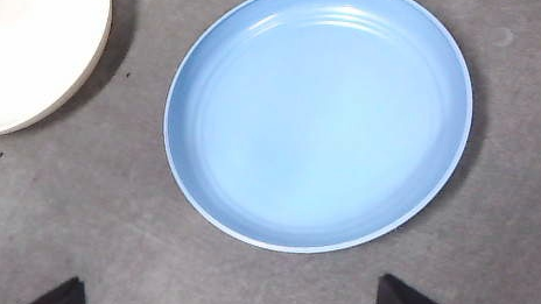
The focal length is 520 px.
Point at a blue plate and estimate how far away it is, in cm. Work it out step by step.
Pixel: (318, 113)
Endpoints: (164, 116), (470, 116)
Apparent span = 470 - 164 = 306 px
True span ≈ 19.6 cm
Depth = focal length × true span / apparent span = 520 × 19.6 / 306 = 33.3 cm
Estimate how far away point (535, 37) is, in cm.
34.8
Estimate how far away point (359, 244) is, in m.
0.307
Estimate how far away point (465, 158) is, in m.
0.332
